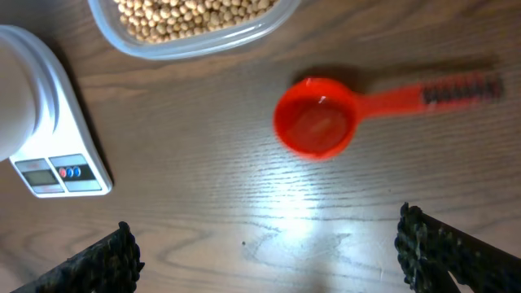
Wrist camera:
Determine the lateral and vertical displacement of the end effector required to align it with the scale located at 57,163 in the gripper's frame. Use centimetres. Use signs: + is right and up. (-26.4, -9.3)
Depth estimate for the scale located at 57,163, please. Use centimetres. 34.3
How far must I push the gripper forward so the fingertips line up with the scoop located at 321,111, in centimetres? 14.7
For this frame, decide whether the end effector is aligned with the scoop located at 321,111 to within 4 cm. No.
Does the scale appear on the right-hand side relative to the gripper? No.
